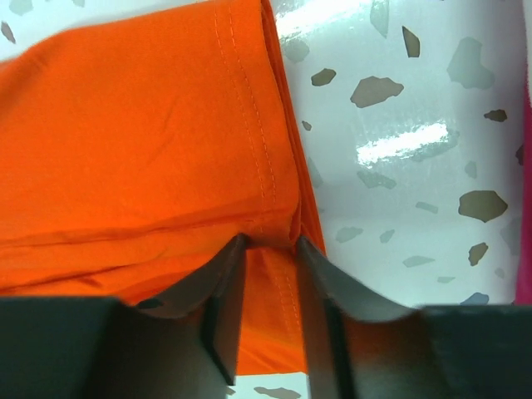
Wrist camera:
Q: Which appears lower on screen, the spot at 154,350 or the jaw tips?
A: the spot at 154,350
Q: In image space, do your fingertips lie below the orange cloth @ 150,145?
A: yes
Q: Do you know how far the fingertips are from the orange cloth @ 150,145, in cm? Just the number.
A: 7.2
